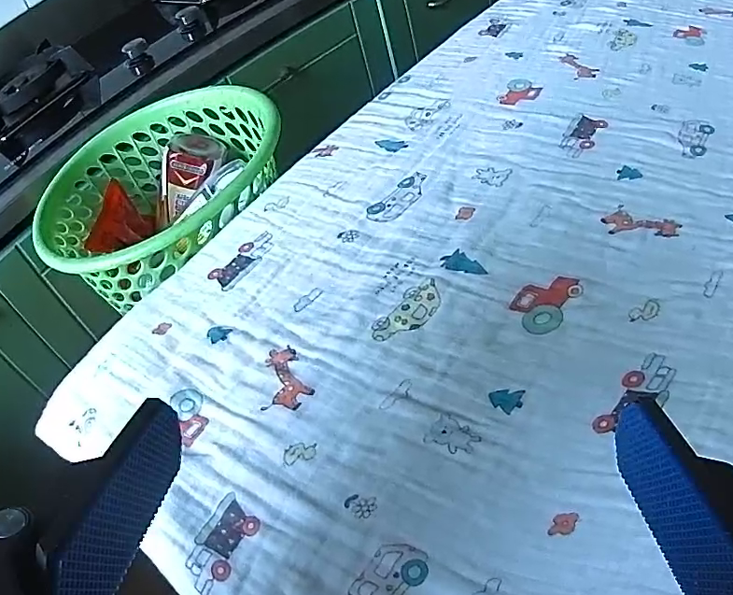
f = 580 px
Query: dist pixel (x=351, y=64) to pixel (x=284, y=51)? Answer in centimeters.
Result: 15.4 centimetres
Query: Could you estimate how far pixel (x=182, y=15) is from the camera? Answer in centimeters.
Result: 81.1 centimetres
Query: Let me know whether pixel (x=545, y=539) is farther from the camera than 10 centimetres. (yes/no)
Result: Yes
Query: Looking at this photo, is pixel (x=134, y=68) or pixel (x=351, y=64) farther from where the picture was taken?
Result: Pixel (x=351, y=64)
